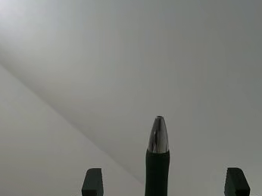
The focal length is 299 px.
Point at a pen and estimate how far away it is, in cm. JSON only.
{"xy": [158, 175], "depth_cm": 13.7}
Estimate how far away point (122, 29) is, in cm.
50.1
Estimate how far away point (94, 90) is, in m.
0.71
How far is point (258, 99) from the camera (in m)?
0.43
